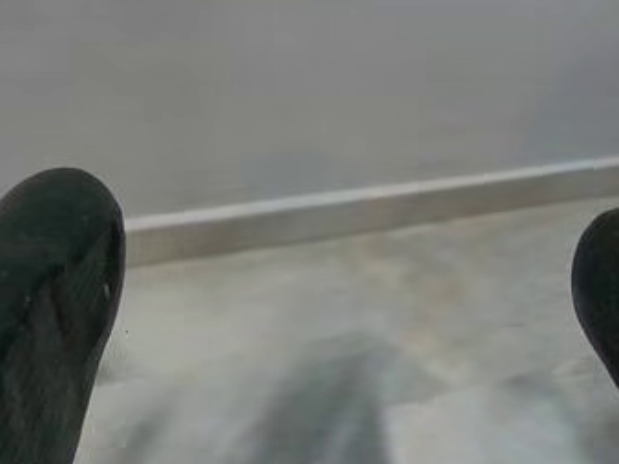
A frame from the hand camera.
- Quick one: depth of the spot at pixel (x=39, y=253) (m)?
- The camera is separated from the spot at pixel (x=39, y=253) by 0.076 metres.
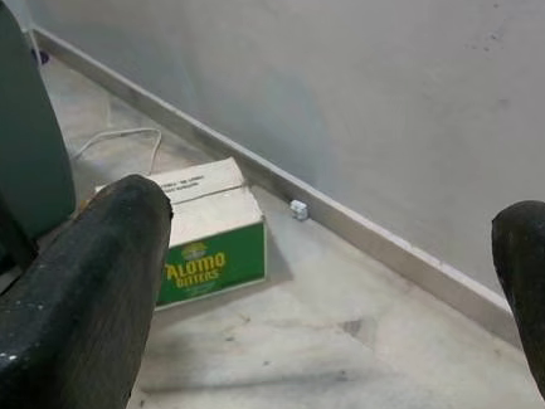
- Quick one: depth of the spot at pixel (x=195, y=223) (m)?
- The camera is separated from the spot at pixel (x=195, y=223) by 0.891 metres.
